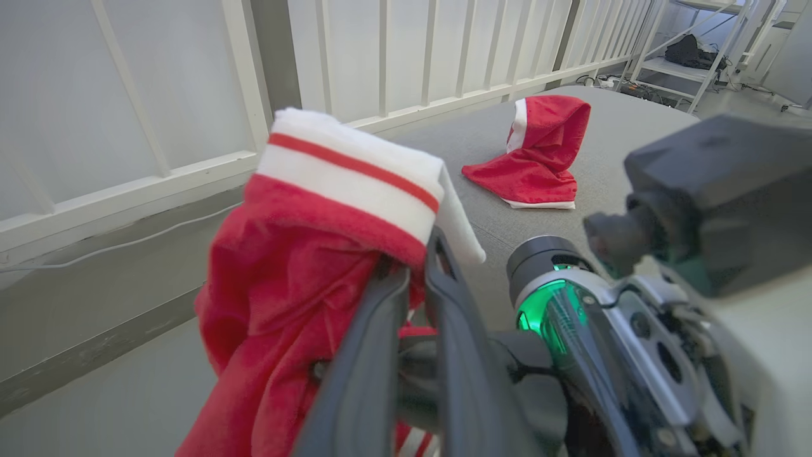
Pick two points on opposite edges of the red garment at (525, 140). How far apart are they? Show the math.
Real span ≈ 16.5 cm
Endpoints: (514, 207), (533, 96)
Apparent span = sqrt((533 - 514)^2 + (207 - 96)^2) = 113 px
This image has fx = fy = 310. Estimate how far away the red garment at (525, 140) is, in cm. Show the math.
Depth = focal length * real span / apparent span = 310 * 16.5 / 113 = 45.3 cm
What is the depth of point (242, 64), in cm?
62.9
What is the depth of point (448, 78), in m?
1.226
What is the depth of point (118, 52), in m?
0.485
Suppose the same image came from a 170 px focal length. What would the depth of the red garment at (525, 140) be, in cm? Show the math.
Depth = focal length * real span / apparent span = 170 * 16.5 / 113 = 24.8 cm
